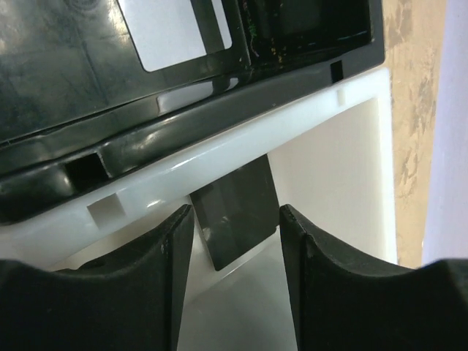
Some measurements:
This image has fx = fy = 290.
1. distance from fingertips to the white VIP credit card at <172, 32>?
Measured at the fingertips, my distance to the white VIP credit card at <172, 32> is 3.7 inches.
